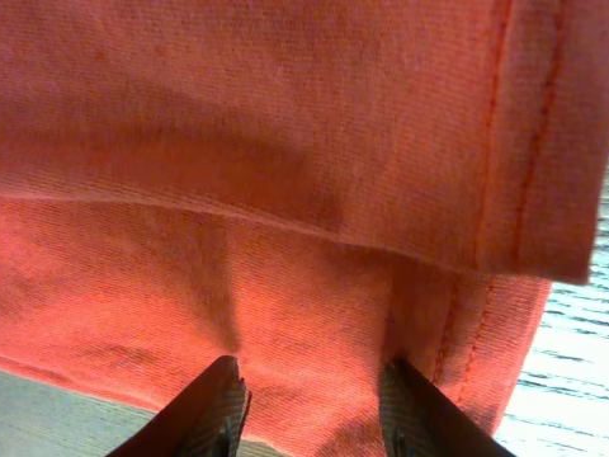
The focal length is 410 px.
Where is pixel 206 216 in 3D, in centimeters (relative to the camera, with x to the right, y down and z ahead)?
(-2.2, -0.3, 9.3)

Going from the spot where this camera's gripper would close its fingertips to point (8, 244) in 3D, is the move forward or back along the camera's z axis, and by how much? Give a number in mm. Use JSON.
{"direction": "forward", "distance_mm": 19}

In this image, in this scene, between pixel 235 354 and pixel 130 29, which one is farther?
pixel 235 354

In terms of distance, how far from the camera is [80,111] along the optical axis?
0.09 m

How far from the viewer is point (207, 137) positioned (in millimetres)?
85

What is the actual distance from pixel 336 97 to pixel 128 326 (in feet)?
0.27

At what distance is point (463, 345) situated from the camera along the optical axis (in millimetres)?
85

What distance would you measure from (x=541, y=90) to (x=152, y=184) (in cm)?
7.5

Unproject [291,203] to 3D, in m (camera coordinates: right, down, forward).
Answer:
(-0.003, -0.005, 0.083)

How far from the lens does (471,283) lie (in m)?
0.08

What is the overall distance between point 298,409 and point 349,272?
43mm

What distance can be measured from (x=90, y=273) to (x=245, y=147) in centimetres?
5.8

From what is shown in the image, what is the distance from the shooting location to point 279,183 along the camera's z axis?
8.3 centimetres

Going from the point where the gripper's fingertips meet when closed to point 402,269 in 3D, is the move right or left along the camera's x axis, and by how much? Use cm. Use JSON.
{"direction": "right", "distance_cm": 1.9}

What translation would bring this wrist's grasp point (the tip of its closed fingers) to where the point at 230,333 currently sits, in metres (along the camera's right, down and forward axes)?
(-0.019, -0.009, 0.007)

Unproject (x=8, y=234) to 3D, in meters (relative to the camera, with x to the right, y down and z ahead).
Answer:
(-0.081, 0.002, 0.112)

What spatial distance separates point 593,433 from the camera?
89mm

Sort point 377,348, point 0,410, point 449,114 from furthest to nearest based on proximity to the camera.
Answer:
1. point 0,410
2. point 377,348
3. point 449,114

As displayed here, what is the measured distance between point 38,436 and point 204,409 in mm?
143

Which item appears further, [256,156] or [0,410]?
[0,410]

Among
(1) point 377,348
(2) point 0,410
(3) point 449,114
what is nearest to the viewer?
(3) point 449,114

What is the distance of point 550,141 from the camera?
0.220 ft

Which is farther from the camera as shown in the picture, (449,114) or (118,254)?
(118,254)

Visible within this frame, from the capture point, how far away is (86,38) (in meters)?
0.08

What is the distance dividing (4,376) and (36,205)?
0.09 metres

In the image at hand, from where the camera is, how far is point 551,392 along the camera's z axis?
0.09 meters

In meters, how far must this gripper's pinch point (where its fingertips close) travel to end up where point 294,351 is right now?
0.007
